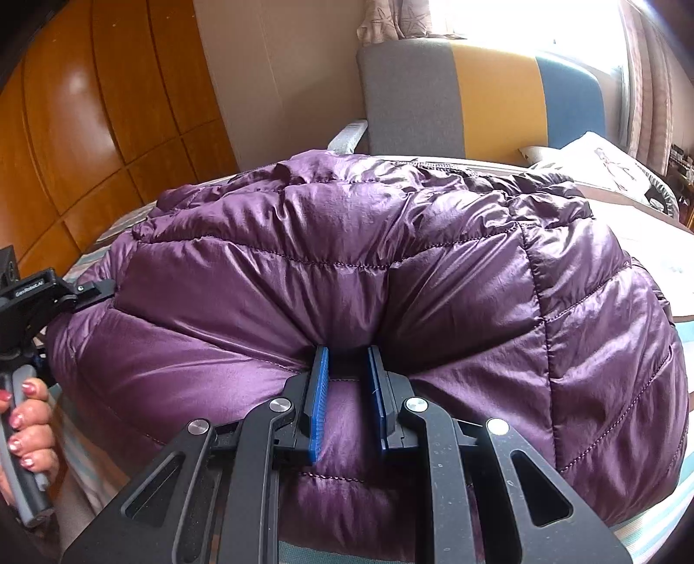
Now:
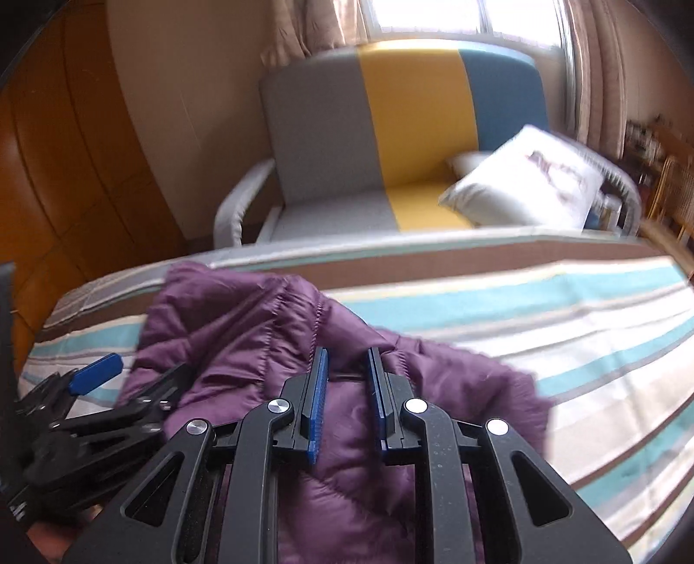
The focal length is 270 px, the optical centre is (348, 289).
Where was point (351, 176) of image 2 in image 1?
[437, 148]
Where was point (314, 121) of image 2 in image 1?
[408, 93]
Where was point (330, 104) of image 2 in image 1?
[425, 82]
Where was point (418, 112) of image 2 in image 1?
[500, 103]
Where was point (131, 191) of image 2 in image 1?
[202, 136]
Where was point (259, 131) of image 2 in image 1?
[344, 98]
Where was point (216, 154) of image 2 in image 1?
[297, 114]
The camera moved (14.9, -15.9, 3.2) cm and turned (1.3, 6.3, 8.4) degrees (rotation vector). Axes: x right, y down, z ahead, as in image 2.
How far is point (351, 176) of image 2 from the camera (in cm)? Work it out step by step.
Same point in image 1: (437, 148)
Lens distortion: too large to triangulate
Estimated depth ~ 90.2 cm
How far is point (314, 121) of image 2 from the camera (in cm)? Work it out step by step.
Same point in image 1: (408, 93)
Lens distortion: too large to triangulate
Estimated depth ~ 80.1 cm
